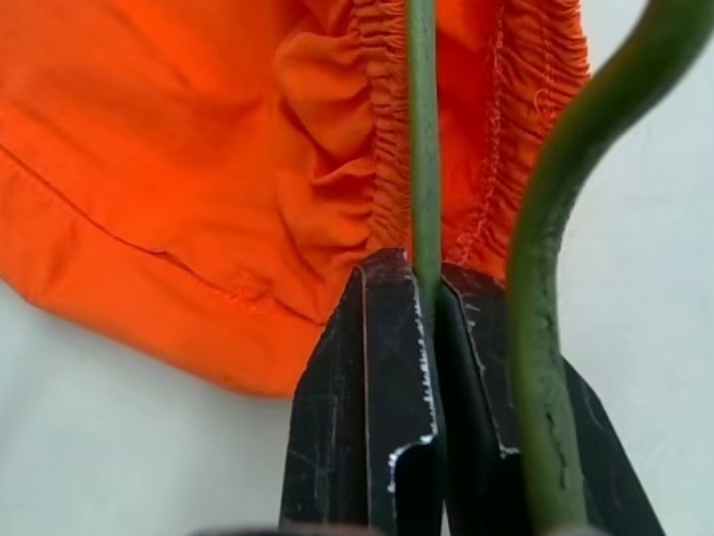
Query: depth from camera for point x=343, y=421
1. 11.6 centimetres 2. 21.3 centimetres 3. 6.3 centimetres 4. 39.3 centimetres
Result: 3
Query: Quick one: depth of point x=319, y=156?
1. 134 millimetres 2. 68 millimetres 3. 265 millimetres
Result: 1
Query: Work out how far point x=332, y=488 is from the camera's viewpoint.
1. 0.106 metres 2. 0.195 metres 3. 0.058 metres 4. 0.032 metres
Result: 3
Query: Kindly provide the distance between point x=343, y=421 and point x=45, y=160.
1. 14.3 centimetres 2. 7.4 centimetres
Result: 1
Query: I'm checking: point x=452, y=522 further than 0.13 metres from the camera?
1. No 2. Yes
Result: 1
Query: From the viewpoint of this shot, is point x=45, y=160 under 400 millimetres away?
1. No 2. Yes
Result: 2
